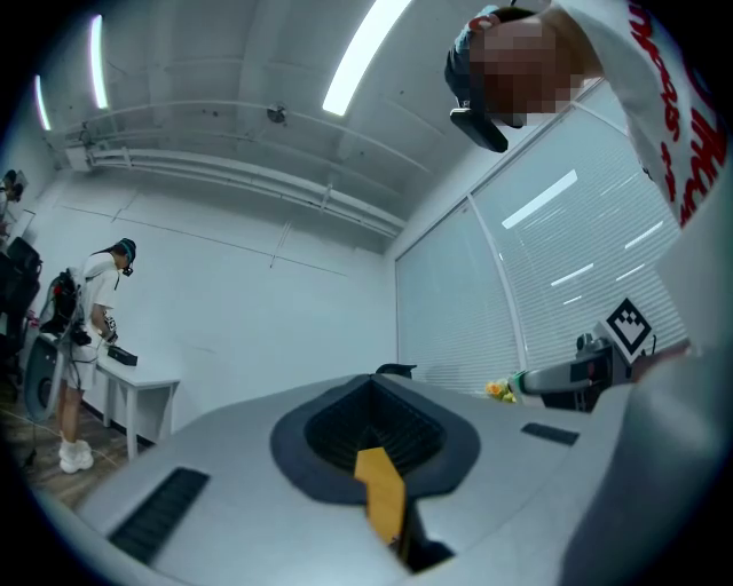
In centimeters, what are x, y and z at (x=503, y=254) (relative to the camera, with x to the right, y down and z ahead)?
(80.9, -22.2, 87.9)

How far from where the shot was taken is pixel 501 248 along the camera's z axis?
897 millimetres

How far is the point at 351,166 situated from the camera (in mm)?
2184

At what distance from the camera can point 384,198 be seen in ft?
8.340

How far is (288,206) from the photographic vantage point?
2.036 meters

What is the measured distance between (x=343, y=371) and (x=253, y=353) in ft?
2.738

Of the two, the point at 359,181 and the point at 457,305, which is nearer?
the point at 457,305

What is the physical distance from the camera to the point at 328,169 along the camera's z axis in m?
2.163

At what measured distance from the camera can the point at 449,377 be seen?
1.035 meters

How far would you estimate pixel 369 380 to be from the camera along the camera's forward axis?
0.104 metres

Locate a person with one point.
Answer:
(86,343)

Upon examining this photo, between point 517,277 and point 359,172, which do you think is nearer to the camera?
point 517,277

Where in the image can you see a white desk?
[140,380]

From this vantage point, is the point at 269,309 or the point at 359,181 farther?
the point at 359,181

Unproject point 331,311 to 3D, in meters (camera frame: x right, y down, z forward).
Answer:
(-0.387, 0.214, 1.763)

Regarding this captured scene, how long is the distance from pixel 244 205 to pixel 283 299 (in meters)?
1.358

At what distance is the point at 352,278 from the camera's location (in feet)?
6.680

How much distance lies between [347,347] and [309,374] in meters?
0.452

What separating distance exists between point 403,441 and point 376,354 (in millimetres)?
1813
